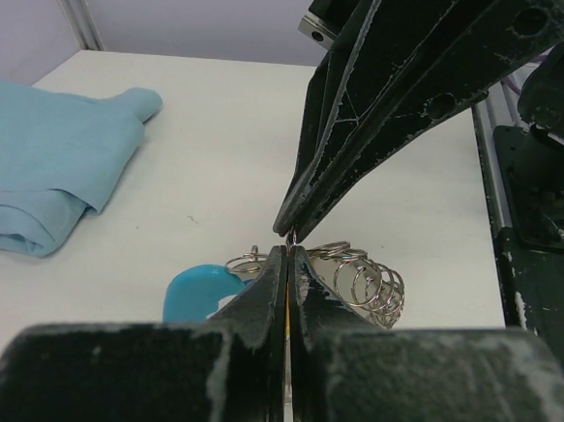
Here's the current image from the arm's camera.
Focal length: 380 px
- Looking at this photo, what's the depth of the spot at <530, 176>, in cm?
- That's 38.6 cm.
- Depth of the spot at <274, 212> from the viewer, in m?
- 0.408 m or so.
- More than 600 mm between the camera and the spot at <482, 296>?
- No
